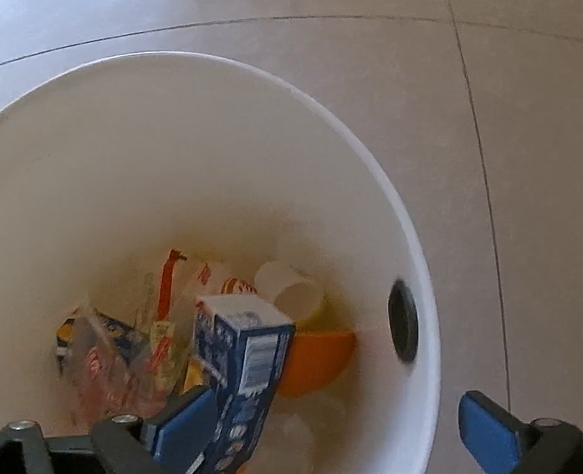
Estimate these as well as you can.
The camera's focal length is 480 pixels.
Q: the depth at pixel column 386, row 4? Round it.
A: I'd say 61 cm.
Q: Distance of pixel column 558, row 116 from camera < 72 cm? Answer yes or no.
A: yes
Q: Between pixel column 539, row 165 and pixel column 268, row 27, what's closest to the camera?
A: Closer: pixel column 539, row 165
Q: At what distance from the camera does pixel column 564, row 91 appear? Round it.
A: About 56 cm from the camera.
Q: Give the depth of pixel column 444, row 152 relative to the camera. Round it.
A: The depth is 54 cm.
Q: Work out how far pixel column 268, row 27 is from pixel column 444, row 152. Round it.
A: I get 30 cm.
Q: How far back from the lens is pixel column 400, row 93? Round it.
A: I'd say 57 cm.
